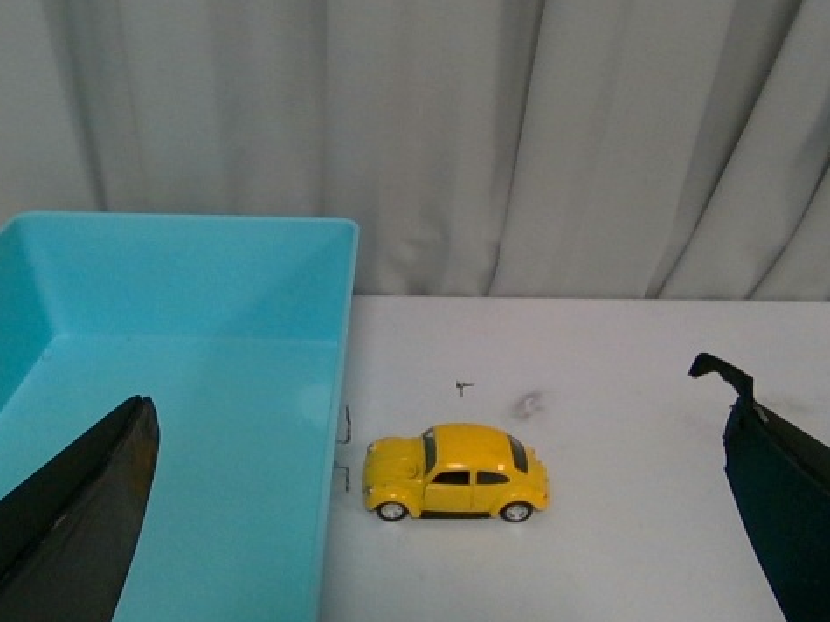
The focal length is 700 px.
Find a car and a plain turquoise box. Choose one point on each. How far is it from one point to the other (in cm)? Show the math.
Car: pixel (463, 470), depth ~ 37.3 cm
Plain turquoise box: pixel (243, 418), depth ~ 44.9 cm
Offset in the image plane ~ 13.1 cm
Depth offset = 44.9 - 37.3 = 7.6 cm
Straight-line distance = sqrt(offset in the image plane**2 + depth offset**2) = sqrt(13.1**2 + 7.6**2) = 15.1 cm
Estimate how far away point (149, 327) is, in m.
0.52
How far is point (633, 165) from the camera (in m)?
0.49
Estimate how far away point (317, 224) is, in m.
0.47
